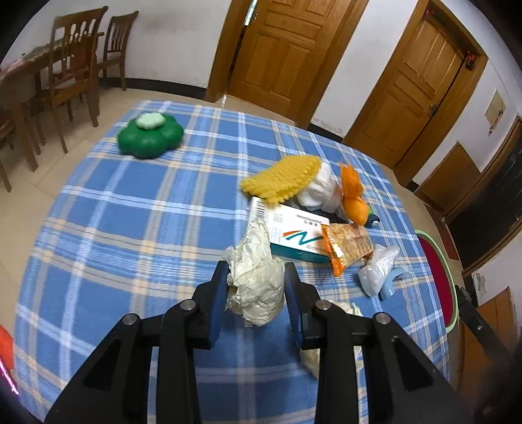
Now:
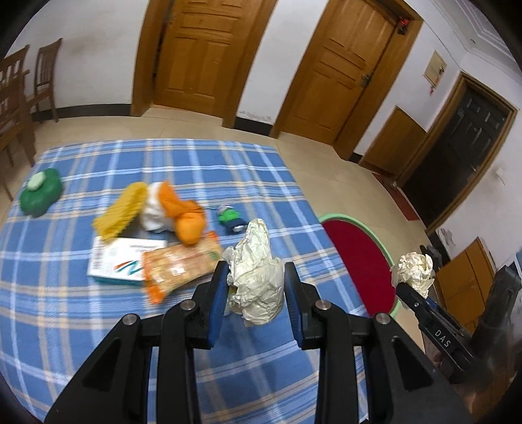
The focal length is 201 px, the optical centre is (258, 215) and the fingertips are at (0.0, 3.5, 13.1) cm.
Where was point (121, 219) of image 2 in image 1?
[295, 186]
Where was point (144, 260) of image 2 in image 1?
[323, 232]
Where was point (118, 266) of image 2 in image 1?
[286, 234]
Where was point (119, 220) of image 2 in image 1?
[293, 186]
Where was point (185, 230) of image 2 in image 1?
[362, 211]
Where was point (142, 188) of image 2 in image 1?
[317, 162]
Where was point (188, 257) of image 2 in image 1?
[356, 237]
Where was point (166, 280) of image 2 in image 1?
[346, 255]
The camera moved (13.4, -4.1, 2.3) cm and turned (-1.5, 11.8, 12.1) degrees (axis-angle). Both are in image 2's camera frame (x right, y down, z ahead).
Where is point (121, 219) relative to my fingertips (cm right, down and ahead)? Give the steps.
Same point in image 1: (295, 186)
Lens distortion: too large to triangulate
Depth ≈ 17.7 cm
Right of the camera ≈ -14.5 cm
Down from the camera ≈ 0.4 cm
Offset = (right, down, depth) - fingertips = (-14.5, 0.4, 17.7) - (0.0, 3.5, 13.1) = (-14.5, -3.1, 4.6) cm
Between the fingers? no
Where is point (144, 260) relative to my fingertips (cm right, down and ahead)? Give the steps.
Same point in image 1: (323, 232)
Lens distortion: too large to triangulate
Depth ≈ 16.3 cm
Right of the camera ≈ -10.7 cm
Down from the camera ≈ 4.2 cm
Offset = (right, down, depth) - fingertips = (-10.7, 4.2, 16.3) - (0.0, 3.5, 13.1) = (-10.7, 0.7, 3.2) cm
Between the fingers? no
